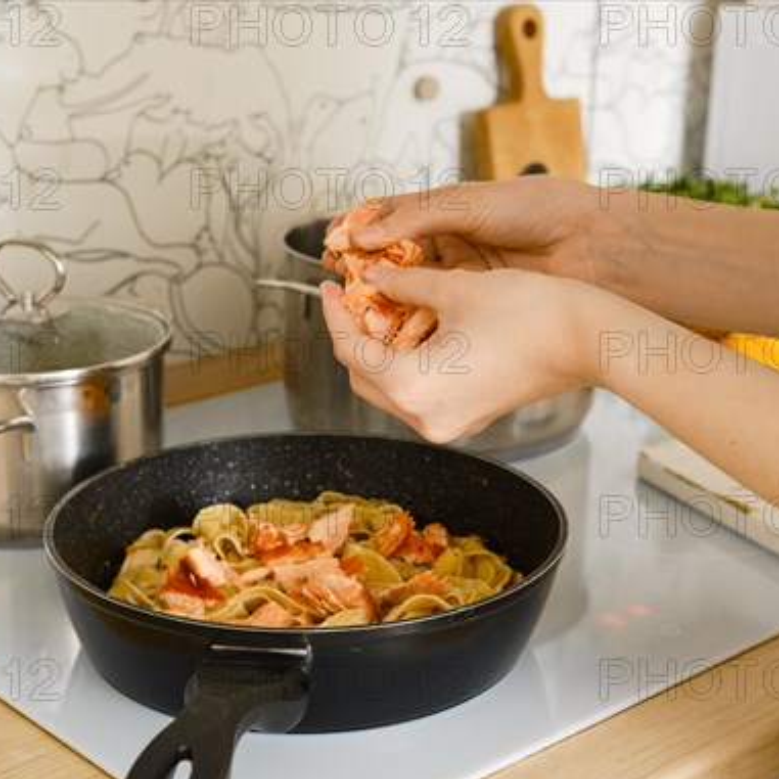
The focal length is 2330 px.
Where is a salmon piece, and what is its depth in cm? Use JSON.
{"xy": [367, 295], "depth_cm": 119.9}
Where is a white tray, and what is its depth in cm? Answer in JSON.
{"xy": [737, 506], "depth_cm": 140.9}
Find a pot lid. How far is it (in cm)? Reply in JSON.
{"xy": [25, 334], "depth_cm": 134.4}
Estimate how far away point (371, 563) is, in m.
1.27
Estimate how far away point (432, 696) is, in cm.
117.8
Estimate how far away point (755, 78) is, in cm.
180.0
